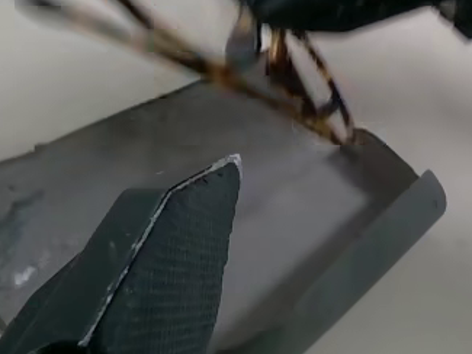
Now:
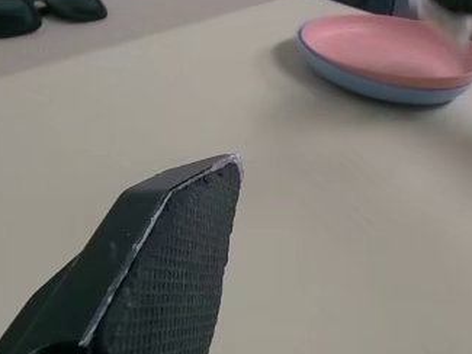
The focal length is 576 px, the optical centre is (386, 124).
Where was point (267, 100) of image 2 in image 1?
out of view
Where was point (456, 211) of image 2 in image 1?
out of view
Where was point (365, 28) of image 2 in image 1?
out of view
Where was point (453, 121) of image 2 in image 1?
out of view
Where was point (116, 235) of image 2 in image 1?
on the gripper
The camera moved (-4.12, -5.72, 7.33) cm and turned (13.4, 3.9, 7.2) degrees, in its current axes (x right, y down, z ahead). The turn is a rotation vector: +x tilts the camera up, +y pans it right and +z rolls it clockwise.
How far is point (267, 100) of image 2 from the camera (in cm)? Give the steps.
Same point in image 1: out of view, so can't triangulate
Depth ≈ 48.2 cm
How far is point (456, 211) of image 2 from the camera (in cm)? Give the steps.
Same point in image 1: out of view, so can't triangulate
Depth ≈ 39.0 cm
